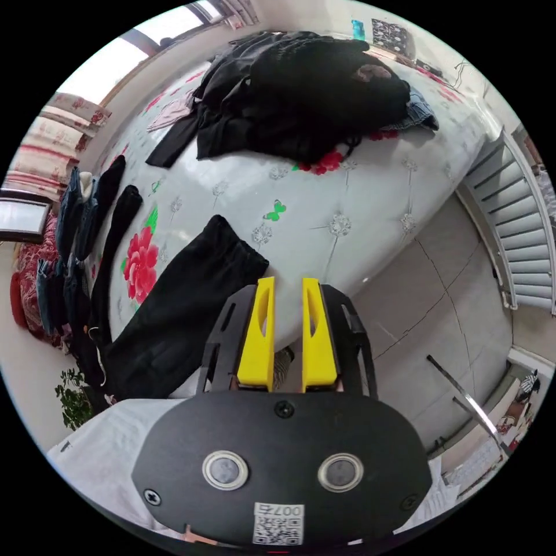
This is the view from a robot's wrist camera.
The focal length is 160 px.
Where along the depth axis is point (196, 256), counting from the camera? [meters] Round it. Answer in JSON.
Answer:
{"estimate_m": 0.26}
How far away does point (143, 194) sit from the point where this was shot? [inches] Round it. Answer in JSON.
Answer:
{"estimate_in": 14}
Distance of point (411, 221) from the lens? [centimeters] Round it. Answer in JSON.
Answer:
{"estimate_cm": 19}
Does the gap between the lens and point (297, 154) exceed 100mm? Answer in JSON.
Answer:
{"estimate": true}
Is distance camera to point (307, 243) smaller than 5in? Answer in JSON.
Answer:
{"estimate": false}
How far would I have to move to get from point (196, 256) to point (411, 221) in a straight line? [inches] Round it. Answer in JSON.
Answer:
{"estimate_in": 14}
